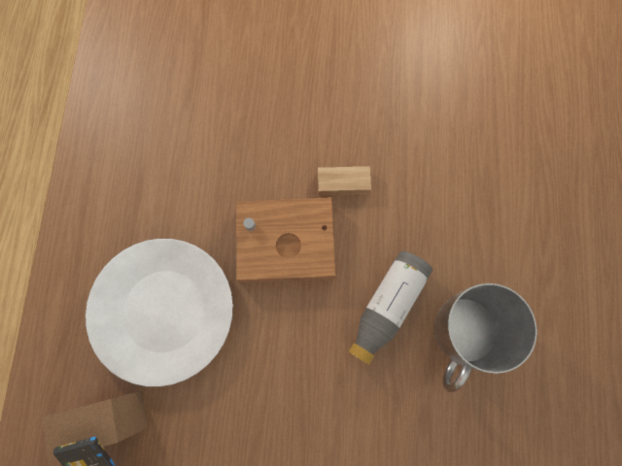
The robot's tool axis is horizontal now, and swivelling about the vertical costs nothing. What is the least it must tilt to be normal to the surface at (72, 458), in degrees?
approx. 45 deg
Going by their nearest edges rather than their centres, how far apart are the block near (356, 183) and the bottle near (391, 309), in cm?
approx. 9.4 centimetres
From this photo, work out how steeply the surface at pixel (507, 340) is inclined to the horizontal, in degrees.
approx. 84 deg
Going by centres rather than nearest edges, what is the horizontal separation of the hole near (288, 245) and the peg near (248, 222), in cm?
approx. 5.7 centimetres
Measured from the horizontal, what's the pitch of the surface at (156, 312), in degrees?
approx. 0 deg
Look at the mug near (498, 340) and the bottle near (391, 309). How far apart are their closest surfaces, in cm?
approx. 3.2 centimetres
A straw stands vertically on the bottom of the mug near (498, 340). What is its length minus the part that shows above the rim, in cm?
approx. 9.9 centimetres
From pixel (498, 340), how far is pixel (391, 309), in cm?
approx. 15.1 centimetres
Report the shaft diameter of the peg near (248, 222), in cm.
approx. 1.3 centimetres
